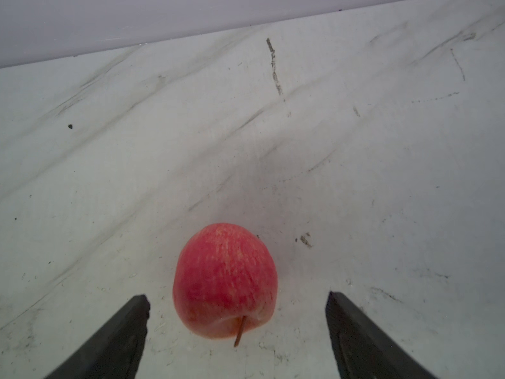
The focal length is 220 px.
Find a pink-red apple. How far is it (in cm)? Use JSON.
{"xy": [224, 289], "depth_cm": 10.4}
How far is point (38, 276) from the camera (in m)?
0.17
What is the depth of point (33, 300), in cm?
16.4
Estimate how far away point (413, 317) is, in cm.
14.4
